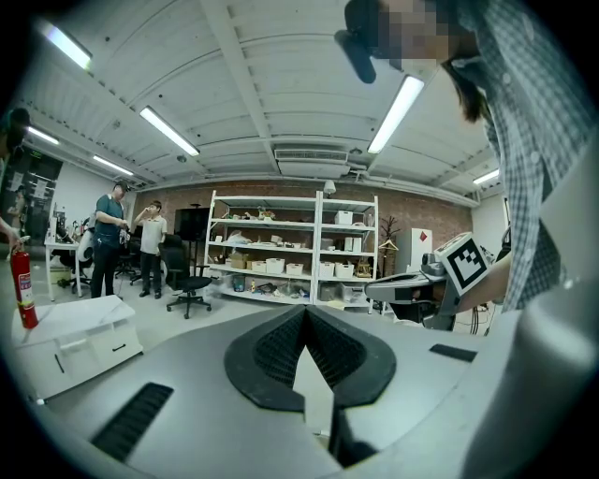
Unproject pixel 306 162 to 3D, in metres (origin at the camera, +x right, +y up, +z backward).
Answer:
(0.067, 1.371, -2.378)

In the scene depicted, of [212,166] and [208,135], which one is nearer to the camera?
[208,135]

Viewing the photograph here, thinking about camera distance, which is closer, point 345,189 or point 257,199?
point 257,199

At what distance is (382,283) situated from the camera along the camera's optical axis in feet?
0.655

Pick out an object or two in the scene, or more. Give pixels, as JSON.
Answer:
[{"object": "white cabinet", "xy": [75, 336]}]

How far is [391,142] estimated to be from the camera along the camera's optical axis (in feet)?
5.639

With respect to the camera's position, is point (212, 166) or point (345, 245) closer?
point (345, 245)

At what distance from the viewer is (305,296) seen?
2345 millimetres

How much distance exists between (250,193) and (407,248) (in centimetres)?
342.5

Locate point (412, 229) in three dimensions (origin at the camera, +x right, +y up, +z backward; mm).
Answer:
(1981, 150, -2190)

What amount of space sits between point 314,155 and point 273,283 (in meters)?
2.479

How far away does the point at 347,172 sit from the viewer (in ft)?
8.305

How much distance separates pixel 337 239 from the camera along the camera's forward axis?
2.528 m

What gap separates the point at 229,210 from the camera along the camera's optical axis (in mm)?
2916

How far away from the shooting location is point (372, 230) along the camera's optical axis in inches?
92.90

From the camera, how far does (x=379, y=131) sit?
1.341m

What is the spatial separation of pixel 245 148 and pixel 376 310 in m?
3.868

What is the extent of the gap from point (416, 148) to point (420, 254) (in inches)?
75.07
